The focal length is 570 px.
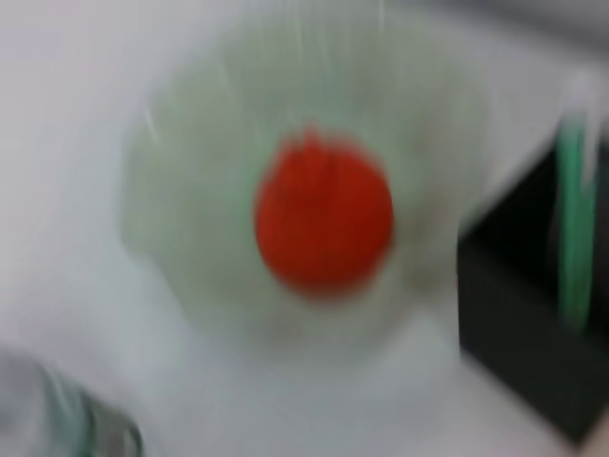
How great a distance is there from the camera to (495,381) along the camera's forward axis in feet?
0.931

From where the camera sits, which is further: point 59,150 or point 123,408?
point 59,150

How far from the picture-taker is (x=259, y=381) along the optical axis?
311 millimetres

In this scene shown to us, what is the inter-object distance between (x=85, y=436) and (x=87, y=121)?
26.6 cm

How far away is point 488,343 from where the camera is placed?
10.34 inches

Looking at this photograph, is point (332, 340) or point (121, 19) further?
point (121, 19)

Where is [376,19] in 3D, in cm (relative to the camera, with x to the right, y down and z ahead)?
(4.3, -13.9, 38.3)

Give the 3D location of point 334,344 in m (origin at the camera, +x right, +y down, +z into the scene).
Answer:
(0.013, 0.062, 0.311)

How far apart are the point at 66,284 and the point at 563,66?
34.0cm

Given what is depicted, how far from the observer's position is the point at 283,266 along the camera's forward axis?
0.308m

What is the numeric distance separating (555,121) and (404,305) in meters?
0.144

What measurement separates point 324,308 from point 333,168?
8.2 cm

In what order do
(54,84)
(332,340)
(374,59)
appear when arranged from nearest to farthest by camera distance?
(332,340) → (374,59) → (54,84)

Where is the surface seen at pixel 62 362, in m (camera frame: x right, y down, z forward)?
(-0.147, 0.078, 0.344)

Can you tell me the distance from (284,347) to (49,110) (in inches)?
10.92

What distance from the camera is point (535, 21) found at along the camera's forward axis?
377mm

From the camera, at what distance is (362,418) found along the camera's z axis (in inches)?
11.41

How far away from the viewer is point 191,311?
0.340m

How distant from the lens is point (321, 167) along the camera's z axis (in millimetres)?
287

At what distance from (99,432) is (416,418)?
14.7 centimetres

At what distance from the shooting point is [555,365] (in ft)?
0.739

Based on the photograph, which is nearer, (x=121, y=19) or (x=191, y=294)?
(x=191, y=294)

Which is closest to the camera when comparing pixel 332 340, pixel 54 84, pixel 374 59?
pixel 332 340
